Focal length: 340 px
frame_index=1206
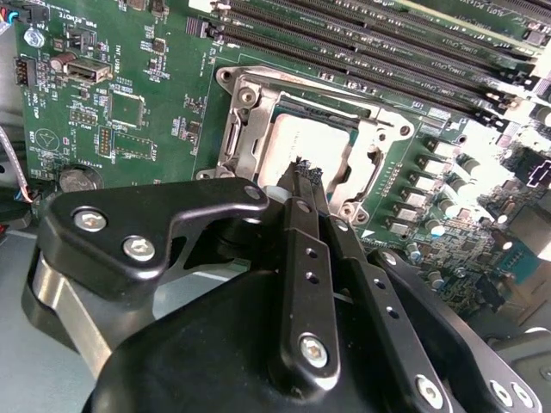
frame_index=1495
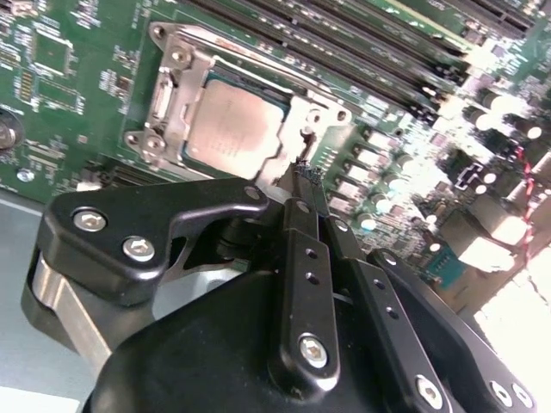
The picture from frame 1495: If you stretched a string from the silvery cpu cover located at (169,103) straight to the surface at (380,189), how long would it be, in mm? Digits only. 122
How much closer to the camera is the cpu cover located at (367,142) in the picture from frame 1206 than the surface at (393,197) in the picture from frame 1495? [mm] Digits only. 30
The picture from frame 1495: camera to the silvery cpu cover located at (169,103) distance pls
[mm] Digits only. 164
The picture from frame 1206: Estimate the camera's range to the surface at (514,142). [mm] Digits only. 179
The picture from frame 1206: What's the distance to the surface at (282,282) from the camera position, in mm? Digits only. 81
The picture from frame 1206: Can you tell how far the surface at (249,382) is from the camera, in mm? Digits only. 60
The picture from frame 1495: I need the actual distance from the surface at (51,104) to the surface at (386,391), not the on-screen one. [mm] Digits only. 192
